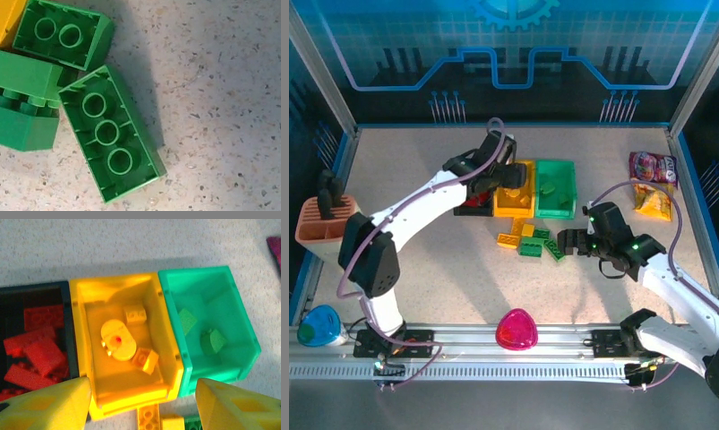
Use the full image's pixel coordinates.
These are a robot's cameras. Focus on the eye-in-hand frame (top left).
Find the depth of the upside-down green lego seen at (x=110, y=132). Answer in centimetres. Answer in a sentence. The upside-down green lego seen at (x=110, y=132) sits 20.5 cm from the camera.
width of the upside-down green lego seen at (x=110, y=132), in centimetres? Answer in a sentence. The real width of the upside-down green lego seen at (x=110, y=132) is roughly 3.5 cm.
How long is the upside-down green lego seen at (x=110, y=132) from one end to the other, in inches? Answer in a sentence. Based on the photo, the length of the upside-down green lego seen at (x=110, y=132) is estimated at 2.5 in.
